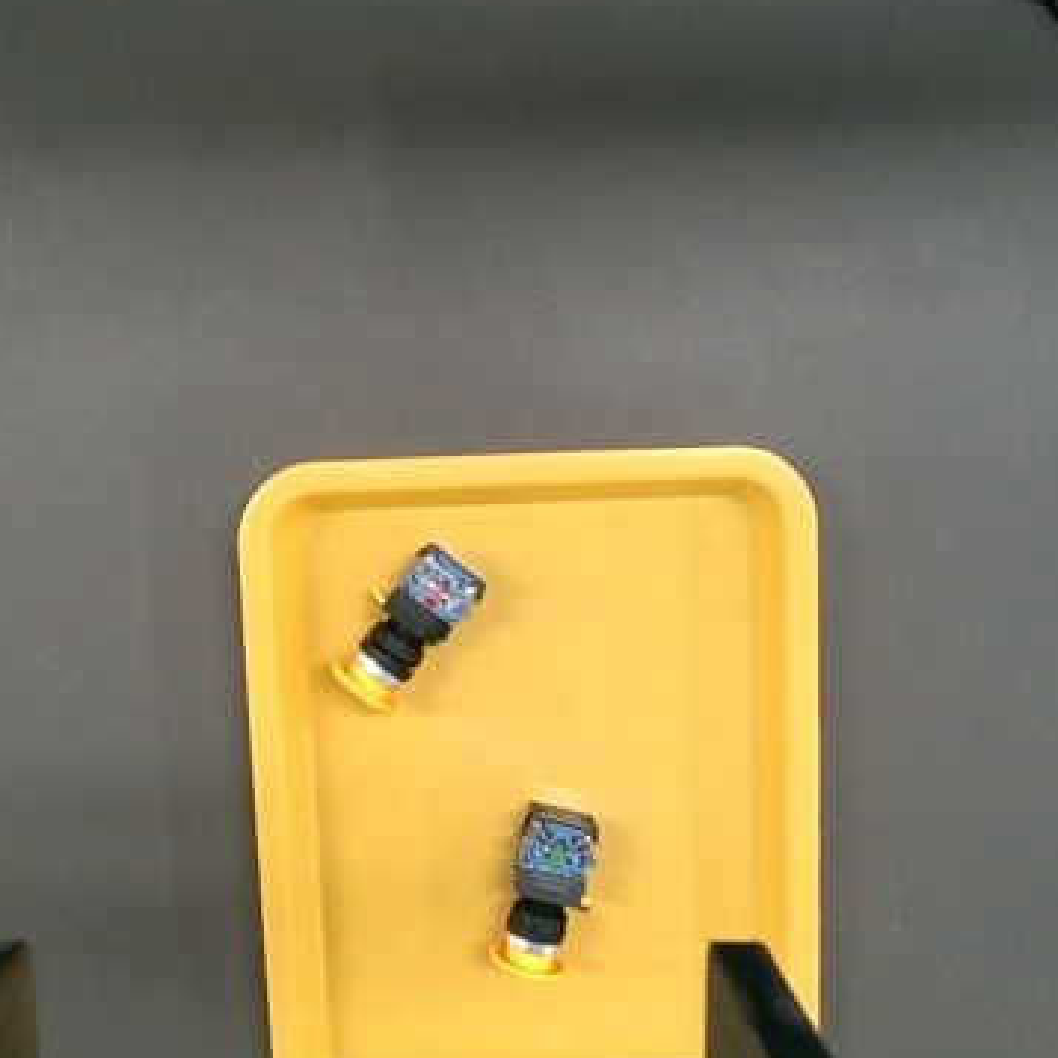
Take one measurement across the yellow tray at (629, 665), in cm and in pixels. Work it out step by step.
Physical size: about 26.5 cm
Edge pixels: (256, 808), (816, 787)
Apparent size = sqrt((816 - 256)^2 + (808 - 787)^2) = 560 px
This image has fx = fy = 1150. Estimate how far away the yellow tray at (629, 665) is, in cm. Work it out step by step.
Depth = focal length * physical size / apparent size = 1150 * 26.5 / 560 = 54.4 cm
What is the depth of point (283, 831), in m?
0.55
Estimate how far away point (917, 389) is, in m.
0.54
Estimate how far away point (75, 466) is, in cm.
56.2
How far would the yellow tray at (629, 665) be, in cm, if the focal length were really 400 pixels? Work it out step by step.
Depth = focal length * physical size / apparent size = 400 * 26.5 / 560 = 18.9 cm
